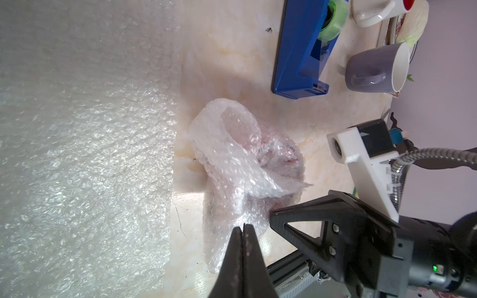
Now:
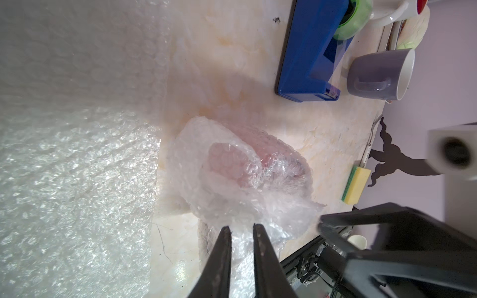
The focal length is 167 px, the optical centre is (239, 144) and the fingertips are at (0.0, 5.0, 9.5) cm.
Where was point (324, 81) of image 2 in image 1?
[311, 77]
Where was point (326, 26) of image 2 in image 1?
[309, 31]
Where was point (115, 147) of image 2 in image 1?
[143, 137]
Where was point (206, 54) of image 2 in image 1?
[210, 63]
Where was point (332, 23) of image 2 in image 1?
[314, 28]
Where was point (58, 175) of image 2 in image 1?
[104, 157]
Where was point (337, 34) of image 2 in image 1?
[320, 36]
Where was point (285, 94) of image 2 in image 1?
[280, 92]
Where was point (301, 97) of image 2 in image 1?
[296, 94]
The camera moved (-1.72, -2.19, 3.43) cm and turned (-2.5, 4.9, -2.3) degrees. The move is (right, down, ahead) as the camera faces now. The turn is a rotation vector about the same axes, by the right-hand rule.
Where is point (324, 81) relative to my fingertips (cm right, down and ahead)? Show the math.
Match in image 1: (311, 77)
Lens distortion: small
Corrected for the turn = (311, 77) rotated by (2.5, -4.9, 2.3) degrees = (298, 73)
Parallax in x = 298 − 324 = -26 px
Pixels from centre = 298 − 239 = 59 px
Depth = (focal length × move right − pixels from centre × move ahead) / parallax = (167 × (-1.72) − 59 × 3.43) / (-26) = (-287.24 − 202.37) / (-26) = -489.61 / (-26) = 18.8 cm
Right of the camera ≈ 9.5 cm
Down from the camera ≈ -6.6 cm
From the fingertips = (right, down, depth) − fingertips = (9.5, -6.6, 18.8) − (0.0, 5.0, 9.5) = (9.5, -11.6, 9.3) cm
Between the fingers? no
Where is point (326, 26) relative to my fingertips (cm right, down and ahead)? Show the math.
Match in image 1: (309, 31)
Lens distortion: small
Corrected for the turn = (309, 31) rotated by (2.5, -4.9, 2.3) degrees = (299, 27)
Parallax in x = 299 − 326 = -27 px
Pixels from centre = 299 − 239 = 60 px
Depth = (focal length × move right − pixels from centre × move ahead) / parallax = (167 × (-1.72) − 60 × 3.43) / (-27) = (-287.24 − 205.8) / (-27) = -493.04 / (-27) = 18.3 cm
Right of the camera ≈ 9.5 cm
Down from the camera ≈ -12.1 cm
From the fingertips = (right, down, depth) − fingertips = (9.5, -12.1, 18.3) − (0.0, 5.0, 9.5) = (9.5, -17.1, 8.8) cm
Between the fingers? no
